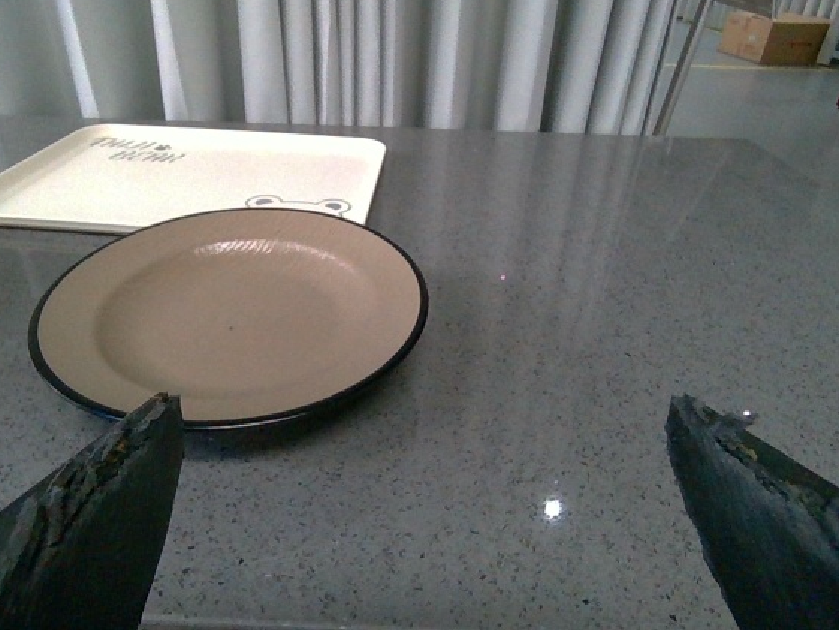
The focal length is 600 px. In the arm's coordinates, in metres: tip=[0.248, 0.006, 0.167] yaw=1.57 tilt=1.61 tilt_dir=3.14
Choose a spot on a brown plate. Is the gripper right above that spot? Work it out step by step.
Brown plate: pixel (228, 310)
Going straight down, the gripper lands: below the image
Offset right in the image ~ -0.098 m
Offset up in the image ~ 0.255 m
Image right, in the arm's axes = (cos(yaw), sin(yaw)) = (cos(1.57), sin(1.57)) = (0.001, 1.000)
Image up, in the arm's axes = (-sin(yaw), cos(yaw)) = (-1.000, 0.001)
Move = offset right * image right + offset up * image up = -0.098 * (0.001, 1.000) + 0.255 * (-1.000, 0.001) = (-0.255, -0.098) m
Goal = tip + move = (0.248, 0.006) + (-0.255, -0.098) = (-0.007, -0.092) m
Distance to move = sqrt((-0.255)**2 + (-0.098)**2) = 0.273 m
Lined up (within 0.02 m)? 0.273 >= 0.02, so no
